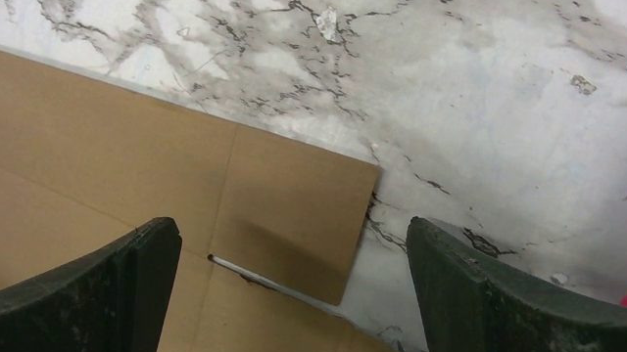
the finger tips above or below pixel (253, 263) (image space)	Above
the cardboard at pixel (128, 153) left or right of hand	Left
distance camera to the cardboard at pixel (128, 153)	19.8 cm
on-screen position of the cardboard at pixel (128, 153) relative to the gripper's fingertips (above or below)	Above
